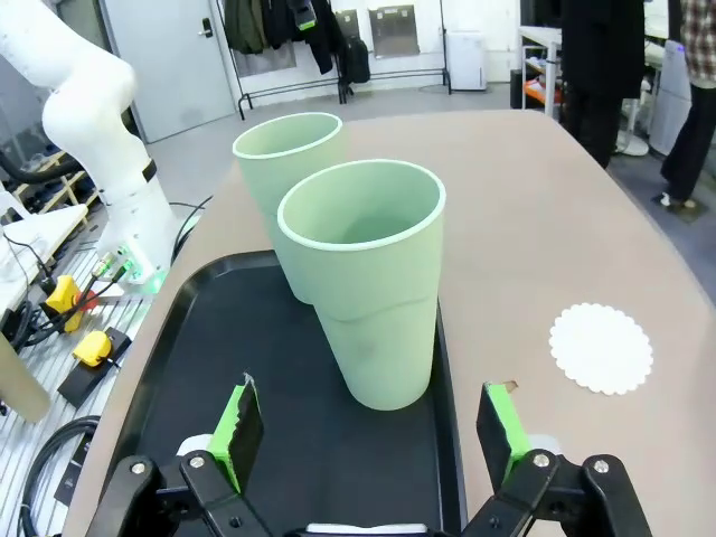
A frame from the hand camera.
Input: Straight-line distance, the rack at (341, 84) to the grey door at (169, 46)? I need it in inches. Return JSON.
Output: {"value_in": 70.3}
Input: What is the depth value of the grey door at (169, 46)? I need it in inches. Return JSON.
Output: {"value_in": 125.9}
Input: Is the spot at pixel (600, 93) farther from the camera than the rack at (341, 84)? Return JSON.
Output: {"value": false}
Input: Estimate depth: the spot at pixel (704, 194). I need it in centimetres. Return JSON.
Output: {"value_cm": 186.7}
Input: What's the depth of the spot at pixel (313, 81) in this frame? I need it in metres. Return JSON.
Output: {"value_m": 3.681}
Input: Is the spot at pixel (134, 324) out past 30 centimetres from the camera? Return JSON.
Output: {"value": true}
